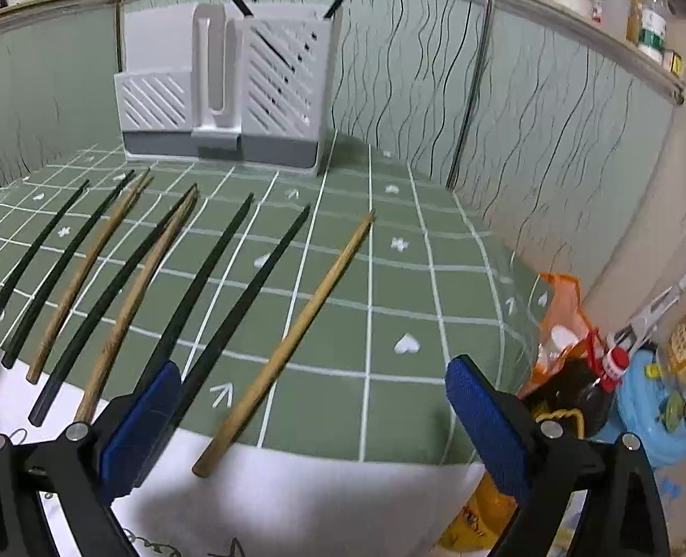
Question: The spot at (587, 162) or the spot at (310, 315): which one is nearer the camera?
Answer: the spot at (310, 315)

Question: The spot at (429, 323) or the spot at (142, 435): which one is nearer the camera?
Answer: the spot at (142, 435)

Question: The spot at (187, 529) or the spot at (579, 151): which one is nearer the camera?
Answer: the spot at (187, 529)

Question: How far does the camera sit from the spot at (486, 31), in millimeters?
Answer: around 417 millimeters

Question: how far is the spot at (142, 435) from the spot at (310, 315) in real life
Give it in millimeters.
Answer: around 133 millimeters

